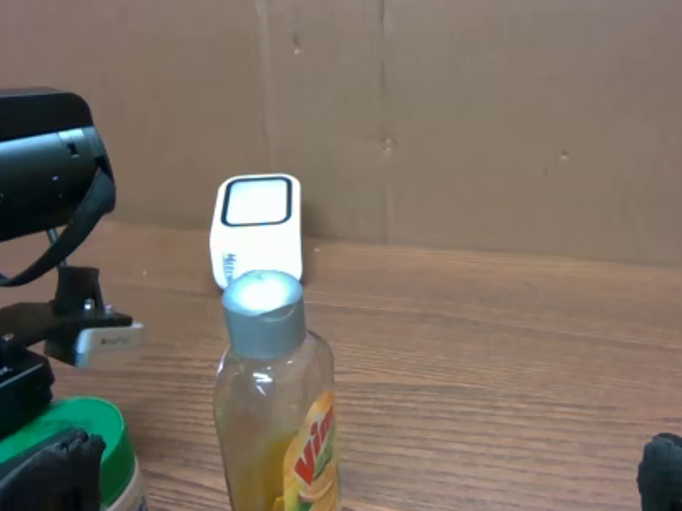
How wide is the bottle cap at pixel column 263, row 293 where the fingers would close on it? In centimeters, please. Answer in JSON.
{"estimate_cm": 3}
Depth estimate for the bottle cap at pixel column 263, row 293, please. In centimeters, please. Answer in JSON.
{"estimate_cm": 21}
